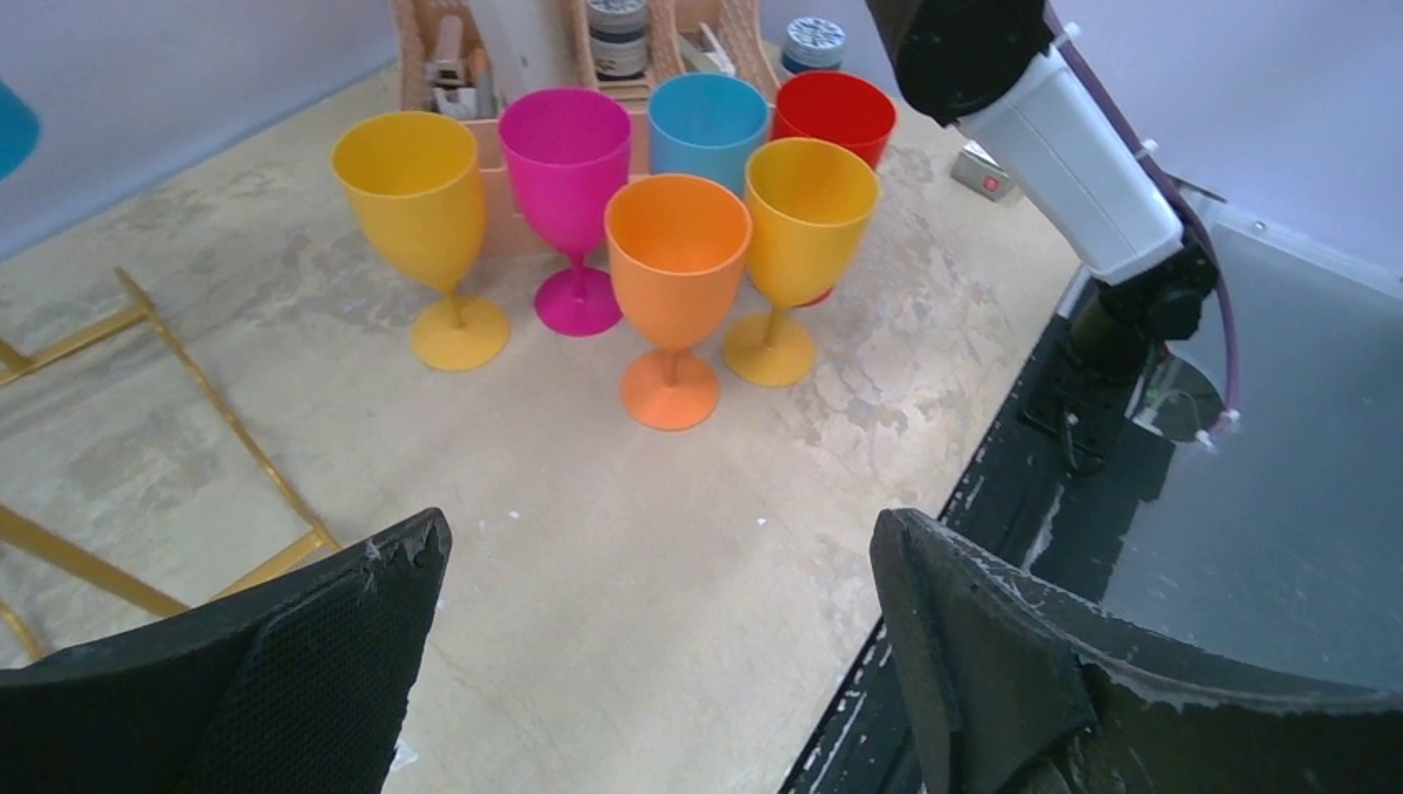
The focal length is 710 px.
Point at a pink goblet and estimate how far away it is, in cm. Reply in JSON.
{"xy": [563, 128], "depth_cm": 47.9}
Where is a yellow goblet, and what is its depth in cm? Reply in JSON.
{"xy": [406, 153], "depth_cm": 45.3}
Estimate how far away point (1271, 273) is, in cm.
66.3
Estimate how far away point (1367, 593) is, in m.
0.479
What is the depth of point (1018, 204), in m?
0.703
